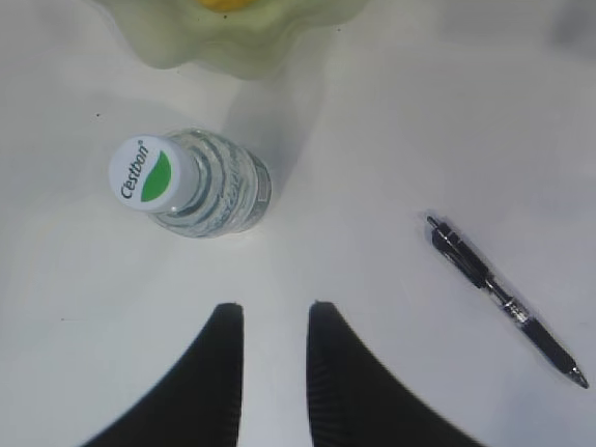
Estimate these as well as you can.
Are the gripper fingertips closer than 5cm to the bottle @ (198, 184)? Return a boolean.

false

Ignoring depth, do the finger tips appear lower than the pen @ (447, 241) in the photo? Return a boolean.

true

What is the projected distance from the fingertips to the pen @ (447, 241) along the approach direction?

approximately 21.6cm

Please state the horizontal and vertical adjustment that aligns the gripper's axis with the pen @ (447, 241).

right 12.0cm; down 7.4cm

